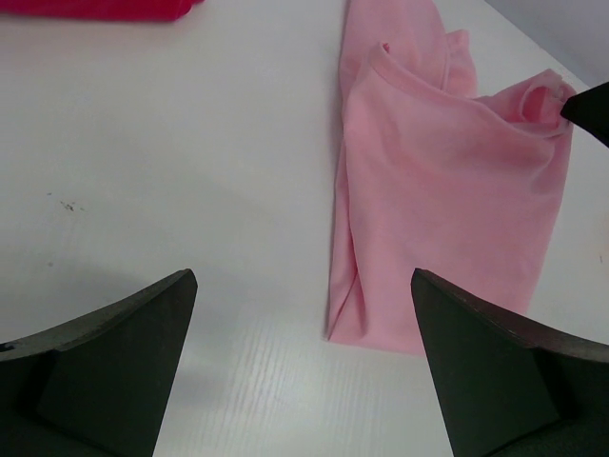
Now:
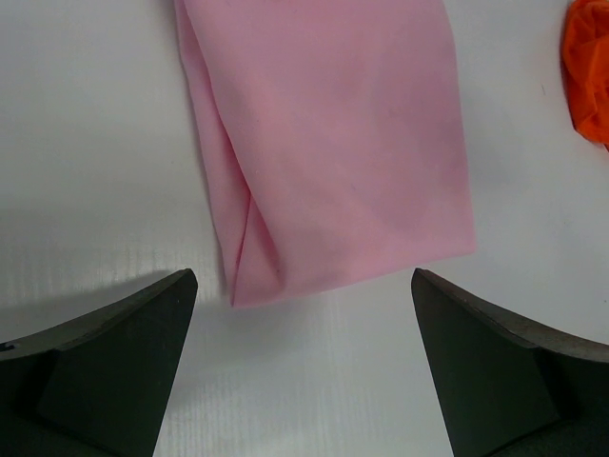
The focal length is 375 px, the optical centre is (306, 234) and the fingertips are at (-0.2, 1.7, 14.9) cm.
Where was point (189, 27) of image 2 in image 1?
[345, 172]
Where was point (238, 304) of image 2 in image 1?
[332, 341]
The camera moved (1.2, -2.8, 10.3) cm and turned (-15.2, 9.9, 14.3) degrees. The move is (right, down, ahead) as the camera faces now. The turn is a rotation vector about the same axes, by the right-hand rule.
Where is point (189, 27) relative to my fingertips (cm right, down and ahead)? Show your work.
Match in image 1: (345, 172)
Lens distortion: small
Without the rotation = (345, 172) rotated by (15.2, -9.9, -14.3) degrees = (250, 63)
Shift in x = 250 - 189 = 61 px
Pixels from centre = 250 - 306 = -56 px
Depth = (focal length × move right - pixels from centre × move ahead) / shift = (375 × 1.2 - (-56) × 10.3) / 61 = (450 - (-576.8)) / 61 = 1026.8 / 61 = 16.8 cm
Right of the camera ≈ -5.3 cm
Down from the camera ≈ -9.4 cm
Offset = (right, down, depth) - fingertips = (-5.3, -9.4, 16.8) - (-0.2, 1.7, 14.9) = (-5.1, -11.1, 1.9) cm
Between the fingers? no
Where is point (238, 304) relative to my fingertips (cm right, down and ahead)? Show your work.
Match in image 1: (332, 341)
Lens distortion: small
Without the rotation = (332, 341) rotated by (15.2, -9.9, -14.3) degrees = (280, 238)
Shift in y = 238 - 304 = -66 px
Pixels from centre = 238 - 234 = 4 px
Depth = (focal length × move down - pixels from centre × move ahead) / shift = (375 × (-2.8) - 4 × 10.3) / (-66) = (-1050 - 41.2) / (-66) = -1091.2 / (-66) = 16.5 cm
Right of the camera = (x - centre x) × depth / focal length = (238 - 306) × 16.5 / 375 = -3.0 cm
Down from the camera = (y - centre y) × depth / focal length = (304 - 234) × 16.5 / 375 = 3.1 cm
Offset = (right, down, depth) - fingertips = (-3.0, 3.1, 16.5) - (-0.2, 1.7, 14.9) = (-2.8, 1.4, 1.6) cm
Between the fingers? no
